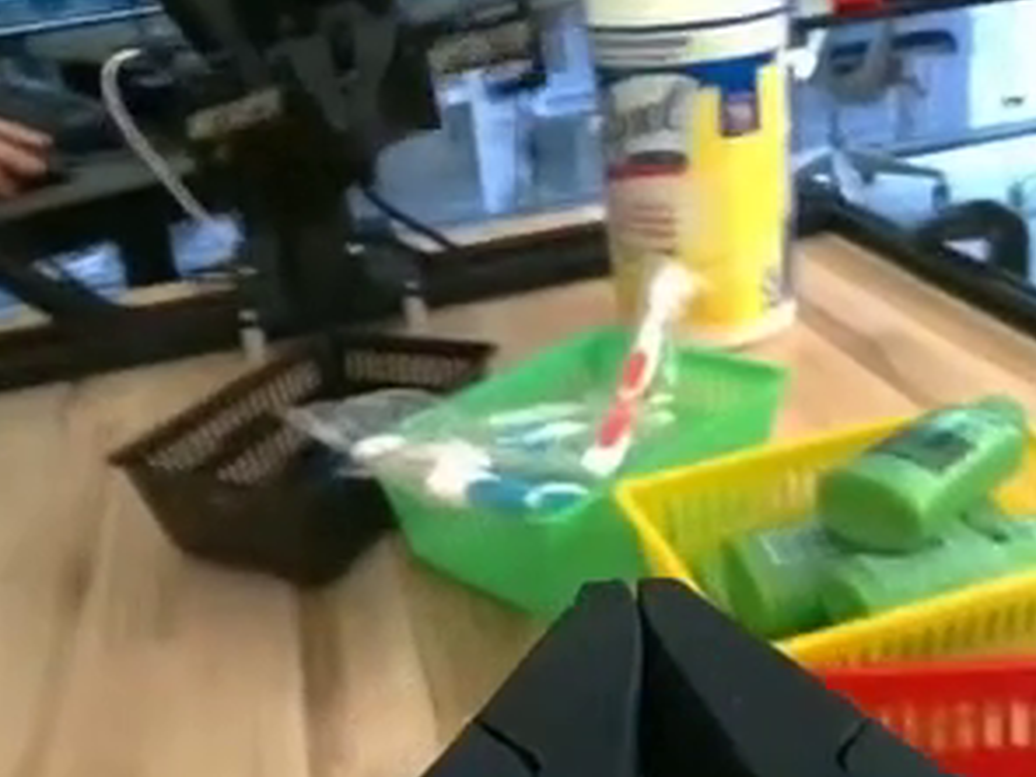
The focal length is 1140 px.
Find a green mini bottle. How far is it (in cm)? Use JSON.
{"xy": [932, 470], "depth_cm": 34.4}
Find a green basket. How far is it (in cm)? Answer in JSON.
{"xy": [523, 558], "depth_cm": 41.8}
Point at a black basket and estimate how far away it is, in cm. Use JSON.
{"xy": [257, 498], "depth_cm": 46.6}
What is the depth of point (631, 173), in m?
0.62
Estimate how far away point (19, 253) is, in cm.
75.1
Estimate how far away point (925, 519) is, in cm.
33.6
